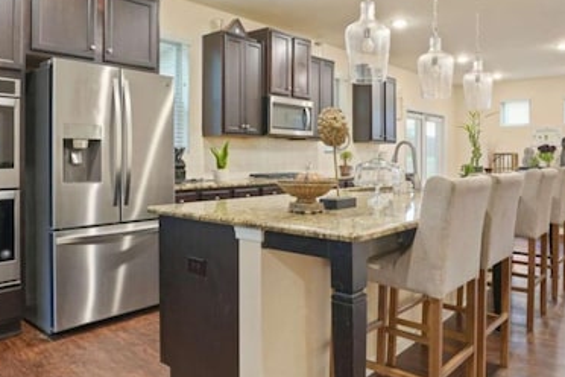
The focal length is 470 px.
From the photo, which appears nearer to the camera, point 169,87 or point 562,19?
point 169,87

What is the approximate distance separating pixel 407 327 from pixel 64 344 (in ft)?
6.63

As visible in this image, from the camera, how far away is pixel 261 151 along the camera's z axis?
5.24 metres

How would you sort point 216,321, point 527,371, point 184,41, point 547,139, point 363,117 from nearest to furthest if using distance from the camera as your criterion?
point 216,321 < point 527,371 < point 184,41 < point 363,117 < point 547,139

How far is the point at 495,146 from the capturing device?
9603 mm

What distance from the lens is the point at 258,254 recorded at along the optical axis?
1.82m

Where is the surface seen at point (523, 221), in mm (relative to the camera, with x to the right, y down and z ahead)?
(1587, 209, 3071)

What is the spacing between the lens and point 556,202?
11.9 ft

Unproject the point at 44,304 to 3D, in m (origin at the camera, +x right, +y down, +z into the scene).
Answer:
(-1.49, 0.72, 3.03)

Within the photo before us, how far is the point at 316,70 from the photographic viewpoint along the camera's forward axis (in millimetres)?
5518

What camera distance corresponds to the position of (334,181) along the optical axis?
81.2 inches

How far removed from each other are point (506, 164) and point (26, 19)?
8.85 m

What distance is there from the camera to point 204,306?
2081 mm

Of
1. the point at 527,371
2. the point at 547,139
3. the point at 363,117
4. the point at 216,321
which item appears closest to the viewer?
the point at 216,321

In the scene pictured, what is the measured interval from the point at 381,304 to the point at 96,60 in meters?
2.49

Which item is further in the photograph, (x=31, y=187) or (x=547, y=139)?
(x=547, y=139)

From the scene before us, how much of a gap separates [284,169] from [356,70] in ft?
9.56

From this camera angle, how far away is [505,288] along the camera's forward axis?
8.34ft

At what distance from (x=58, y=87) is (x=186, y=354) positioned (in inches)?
71.0

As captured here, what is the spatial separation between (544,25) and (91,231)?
17.4 feet

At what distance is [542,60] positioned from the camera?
7.23 metres

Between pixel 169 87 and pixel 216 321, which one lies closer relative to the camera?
pixel 216 321

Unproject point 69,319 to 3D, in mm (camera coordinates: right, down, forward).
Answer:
(-1329, 811, 3021)
